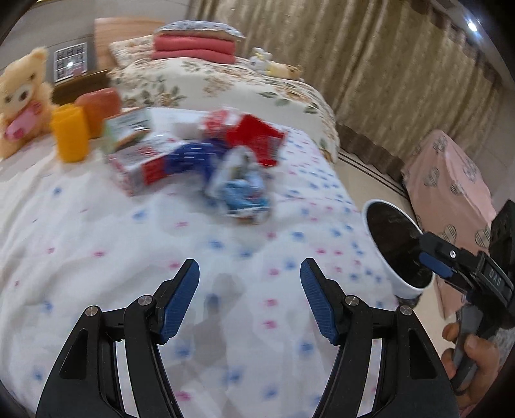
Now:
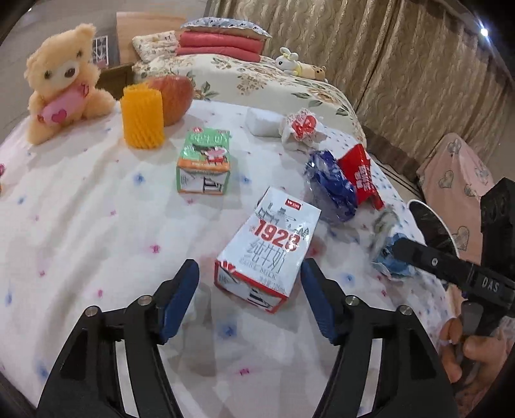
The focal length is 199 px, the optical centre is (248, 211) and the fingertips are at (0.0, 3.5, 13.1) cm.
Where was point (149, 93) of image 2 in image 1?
[73, 111]
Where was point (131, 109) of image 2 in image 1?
[57, 129]
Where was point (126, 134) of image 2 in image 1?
[58, 150]
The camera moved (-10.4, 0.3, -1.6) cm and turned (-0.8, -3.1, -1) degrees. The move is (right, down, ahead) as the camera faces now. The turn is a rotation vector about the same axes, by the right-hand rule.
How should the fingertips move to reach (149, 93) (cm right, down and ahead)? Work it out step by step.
In image 1: (73, 111)
Lens distortion: too large to triangulate
Estimated depth ~ 18.0 cm
Right of the camera ~ -11.5 cm
Down from the camera ~ -13.7 cm
Offset = (right, down, depth) - fingertips = (-11.5, -13.7, 18.0) - (0.0, 3.5, 13.1) = (-11.5, -17.2, 4.9) cm
Would closing now pinch that exact spot? no
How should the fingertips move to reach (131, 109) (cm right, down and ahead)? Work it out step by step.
In image 1: (57, 129)
Lens distortion: too large to triangulate
Estimated depth ~ 17.5 cm
Right of the camera ~ -13.2 cm
Down from the camera ~ -11.5 cm
Offset = (right, down, depth) - fingertips = (-13.2, -11.5, 17.5) - (0.0, 3.5, 13.1) = (-13.2, -15.0, 4.4) cm
Would closing now pinch that exact spot? no
